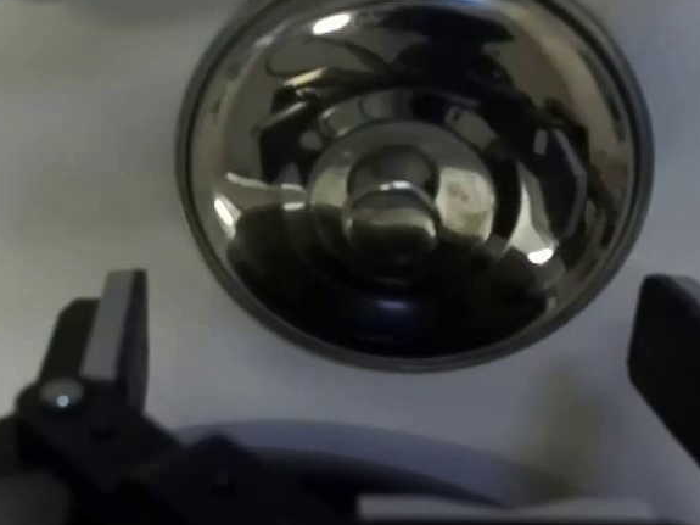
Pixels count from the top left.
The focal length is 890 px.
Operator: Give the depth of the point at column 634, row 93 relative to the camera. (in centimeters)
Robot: 18 cm
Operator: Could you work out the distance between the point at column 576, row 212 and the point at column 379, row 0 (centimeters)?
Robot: 6 cm
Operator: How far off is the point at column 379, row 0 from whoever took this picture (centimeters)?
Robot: 17 cm
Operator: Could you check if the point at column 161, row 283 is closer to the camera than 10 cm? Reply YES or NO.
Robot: NO
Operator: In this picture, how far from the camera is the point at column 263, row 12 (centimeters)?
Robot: 18 cm
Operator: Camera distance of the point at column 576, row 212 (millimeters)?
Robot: 189 mm
